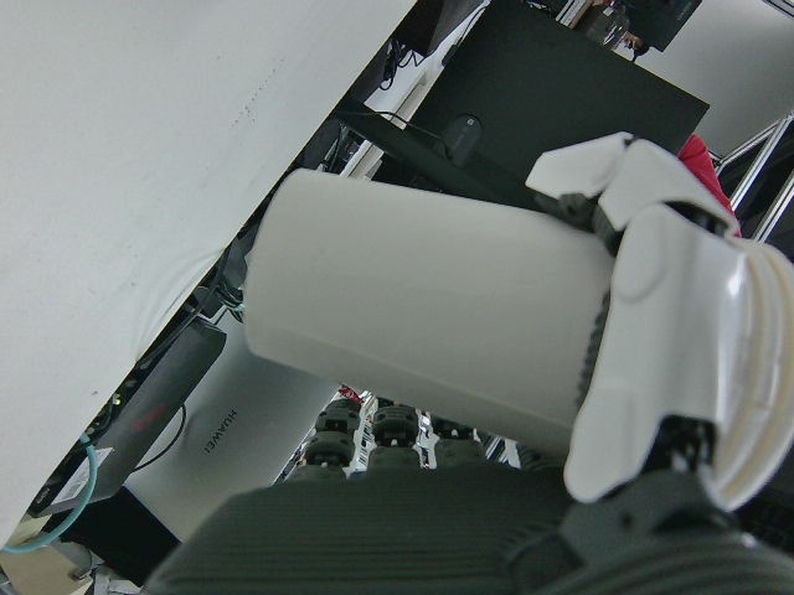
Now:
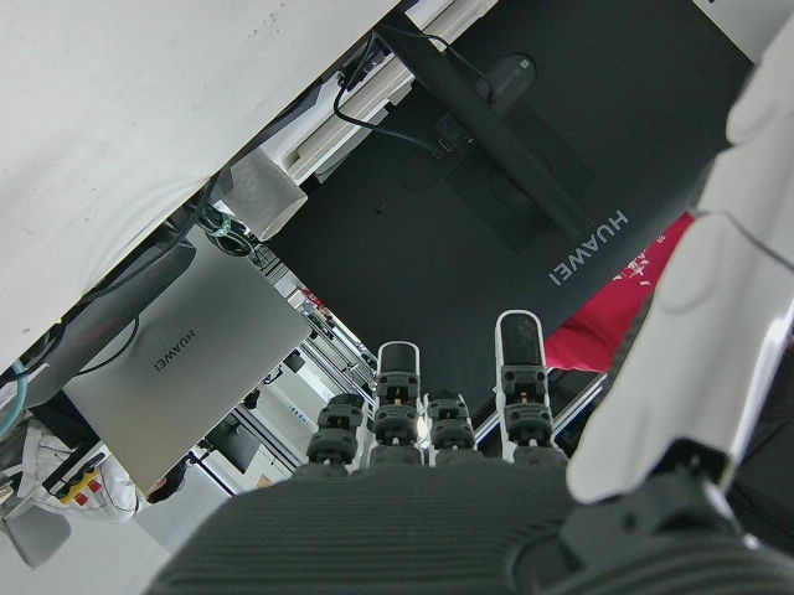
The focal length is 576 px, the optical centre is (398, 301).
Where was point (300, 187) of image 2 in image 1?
hidden
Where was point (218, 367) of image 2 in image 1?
[261, 437]
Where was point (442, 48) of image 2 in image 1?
[402, 126]
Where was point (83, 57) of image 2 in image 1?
[120, 146]
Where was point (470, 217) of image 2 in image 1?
hidden
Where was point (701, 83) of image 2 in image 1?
[622, 104]
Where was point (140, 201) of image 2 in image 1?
[172, 270]
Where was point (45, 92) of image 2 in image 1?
[97, 173]
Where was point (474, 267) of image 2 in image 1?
hidden
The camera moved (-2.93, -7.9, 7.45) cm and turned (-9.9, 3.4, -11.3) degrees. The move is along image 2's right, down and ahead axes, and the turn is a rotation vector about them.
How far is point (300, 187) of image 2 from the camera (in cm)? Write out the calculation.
In image 1: hidden, so can't triangulate
Depth ≈ 68.3 cm
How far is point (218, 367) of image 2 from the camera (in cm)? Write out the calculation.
In image 1: (261, 437)
Lens distortion: small
With the camera's turn undone = (261, 437) rotated by (9.9, -3.4, 11.3) degrees = (213, 305)
Shift in y = 305 - 367 = -62 px
Pixels from centre = 305 - 301 = 4 px
Depth = (focal length · move down - pixels from centre · move ahead) / shift = (576 · (-7.9) - 4 · 7.45) / (-62) = (-4550.4 - 29.8) / (-62) = -4580.2 / (-62) = 73.9 cm
